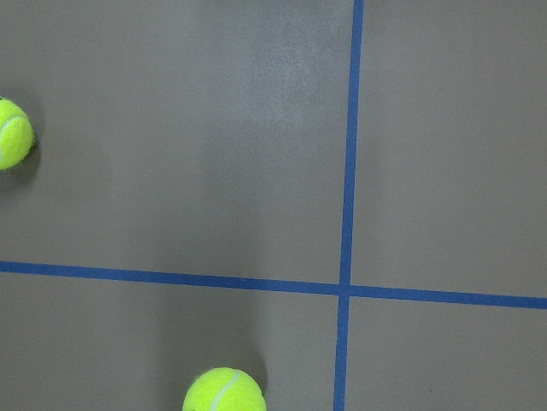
depth to the surface at (197, 381): 0.33 m
depth of the surface at (532, 228): 0.38 m
the surface at (271, 181) depth value: 0.39 m
the surface at (256, 256) depth (from camera): 0.38 m
